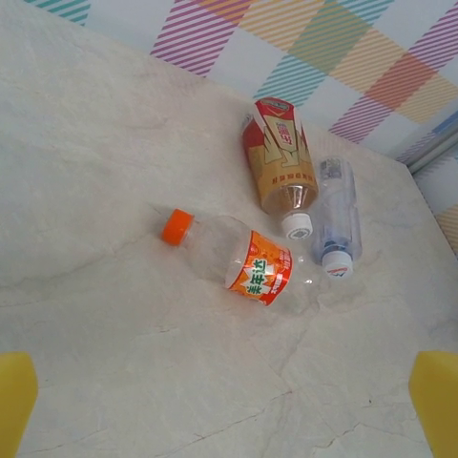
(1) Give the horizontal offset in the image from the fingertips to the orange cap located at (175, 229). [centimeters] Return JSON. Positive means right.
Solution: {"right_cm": -3.8}
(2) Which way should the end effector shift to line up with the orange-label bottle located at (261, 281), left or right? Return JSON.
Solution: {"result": "right"}
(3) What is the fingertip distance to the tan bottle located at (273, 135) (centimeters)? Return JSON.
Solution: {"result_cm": 37.0}
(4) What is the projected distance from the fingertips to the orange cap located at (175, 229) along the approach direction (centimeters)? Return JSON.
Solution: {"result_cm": 21.6}
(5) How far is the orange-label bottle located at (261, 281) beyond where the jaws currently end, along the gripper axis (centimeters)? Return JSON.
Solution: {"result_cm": 19.6}
